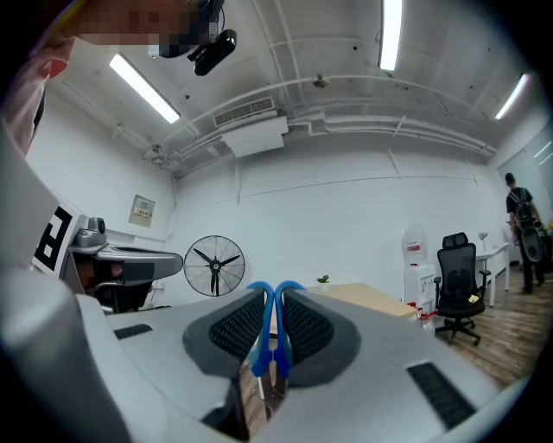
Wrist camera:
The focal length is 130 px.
Query: Find the depth of pixel (340,189). (in meters) No need to be exact.
Result: 1.6
Query: What is the depth value of pixel (277,227) (meters)? No need to be exact.
Result: 1.7
Query: What is the distance between the camera and pixel (384,190) (meters)? No need to be exact.
Result: 1.5
Query: How far is it from pixel (264,280) over to pixel (340,189) (meters)? No need to be exact.
Result: 1.6
Query: Distance of pixel (294,125) from camera < 3 m?
Result: yes
Query: How far is pixel (313,237) from where the picture was taken (meters)? No need to be exact.
Result: 1.6
